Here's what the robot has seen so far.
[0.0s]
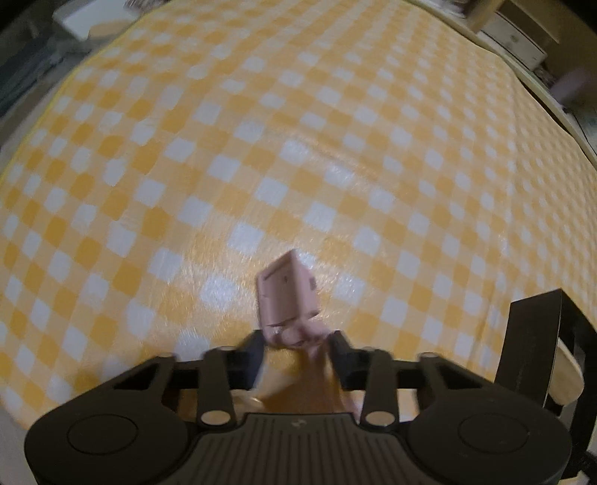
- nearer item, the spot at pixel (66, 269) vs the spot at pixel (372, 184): The spot at pixel (66, 269).
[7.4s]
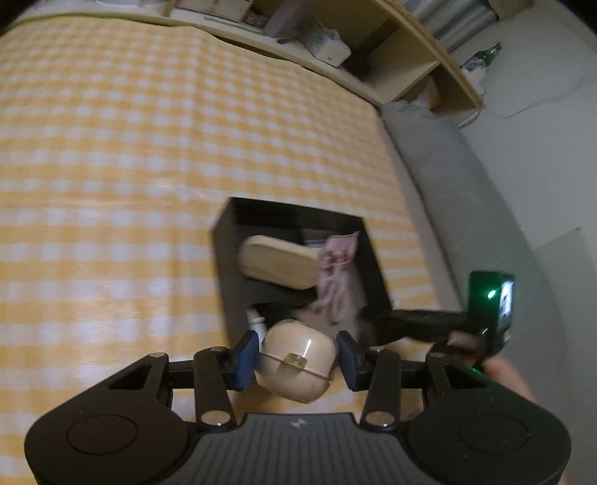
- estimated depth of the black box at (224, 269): 270 mm.
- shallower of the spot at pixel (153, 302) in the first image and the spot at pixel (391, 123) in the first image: The spot at pixel (153, 302) in the first image.
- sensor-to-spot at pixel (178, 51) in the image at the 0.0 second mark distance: 201 mm.
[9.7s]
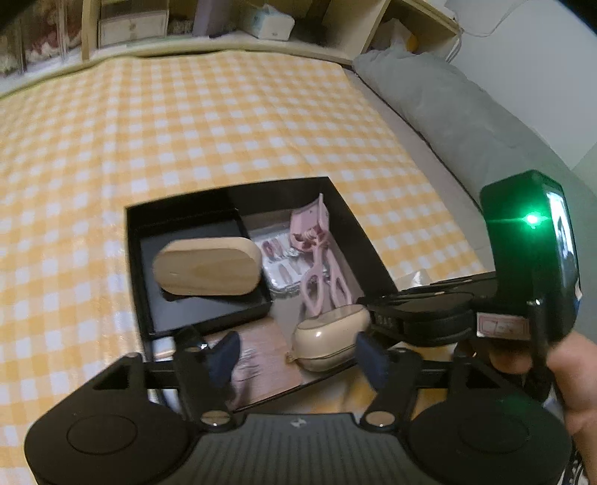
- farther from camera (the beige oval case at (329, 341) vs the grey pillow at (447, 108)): The grey pillow.
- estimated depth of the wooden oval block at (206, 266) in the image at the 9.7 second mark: 197 mm.
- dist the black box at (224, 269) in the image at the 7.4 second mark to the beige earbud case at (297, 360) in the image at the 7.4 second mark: 166 mm.
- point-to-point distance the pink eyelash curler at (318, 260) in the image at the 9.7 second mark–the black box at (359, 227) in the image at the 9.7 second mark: 59 mm.
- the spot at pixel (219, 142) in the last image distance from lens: 338 mm.
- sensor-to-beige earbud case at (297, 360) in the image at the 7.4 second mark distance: 128 mm.
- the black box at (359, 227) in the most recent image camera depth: 244 mm.
